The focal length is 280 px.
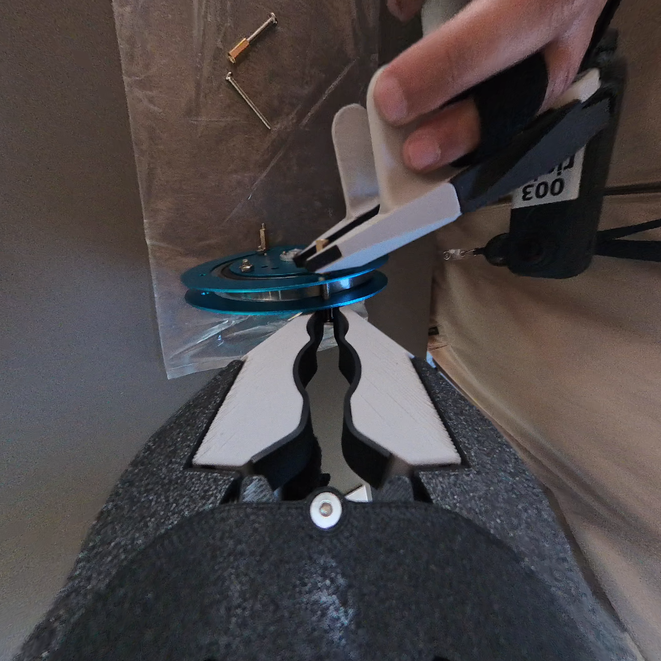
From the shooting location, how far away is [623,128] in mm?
201

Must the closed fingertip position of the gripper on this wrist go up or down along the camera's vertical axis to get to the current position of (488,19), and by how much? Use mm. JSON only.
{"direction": "up", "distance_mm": 78}

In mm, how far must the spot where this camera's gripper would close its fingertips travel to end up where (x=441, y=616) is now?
127

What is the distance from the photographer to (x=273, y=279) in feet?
0.427

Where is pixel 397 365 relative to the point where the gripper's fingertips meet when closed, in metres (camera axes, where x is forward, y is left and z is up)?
(-0.060, -0.022, -0.026)

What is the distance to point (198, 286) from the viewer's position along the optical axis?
0.413 ft

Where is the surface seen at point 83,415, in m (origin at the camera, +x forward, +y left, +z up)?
(0.196, 0.174, -0.060)

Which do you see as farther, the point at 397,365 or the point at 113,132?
the point at 113,132

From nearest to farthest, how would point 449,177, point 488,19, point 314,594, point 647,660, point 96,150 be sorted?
point 314,594
point 488,19
point 449,177
point 96,150
point 647,660

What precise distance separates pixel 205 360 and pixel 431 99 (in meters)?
0.212

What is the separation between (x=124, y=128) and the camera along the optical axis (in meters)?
0.169

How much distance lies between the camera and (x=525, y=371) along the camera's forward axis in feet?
0.927

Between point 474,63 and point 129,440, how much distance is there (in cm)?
29.0

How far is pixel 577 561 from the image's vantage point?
0.806 feet

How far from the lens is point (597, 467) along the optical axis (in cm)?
22.9

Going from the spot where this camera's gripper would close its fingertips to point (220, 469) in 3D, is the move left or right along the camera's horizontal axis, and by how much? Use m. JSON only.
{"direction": "left", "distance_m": 0.025}

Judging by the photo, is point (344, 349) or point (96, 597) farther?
point (344, 349)

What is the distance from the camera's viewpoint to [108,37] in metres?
0.157

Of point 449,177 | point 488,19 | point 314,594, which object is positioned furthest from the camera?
point 449,177

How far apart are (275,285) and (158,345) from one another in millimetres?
137

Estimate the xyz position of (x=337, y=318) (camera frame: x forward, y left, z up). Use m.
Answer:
(0.124, -0.003, 0.005)

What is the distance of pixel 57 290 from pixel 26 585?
0.223 meters

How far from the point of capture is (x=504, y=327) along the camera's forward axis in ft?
0.971

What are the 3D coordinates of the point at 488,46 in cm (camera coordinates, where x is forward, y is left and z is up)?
(8.6, -4.9, 8.8)

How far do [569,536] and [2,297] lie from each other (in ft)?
1.556

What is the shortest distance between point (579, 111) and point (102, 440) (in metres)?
0.325

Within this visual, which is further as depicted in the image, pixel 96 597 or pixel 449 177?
pixel 449 177
